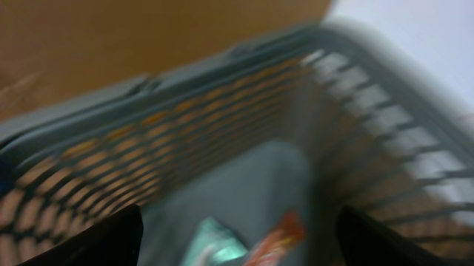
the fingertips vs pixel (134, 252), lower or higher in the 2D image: Higher
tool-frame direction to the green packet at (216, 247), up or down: Down
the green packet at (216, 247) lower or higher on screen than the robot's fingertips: Lower
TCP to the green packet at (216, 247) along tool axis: 7.7 in
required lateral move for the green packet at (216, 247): Left
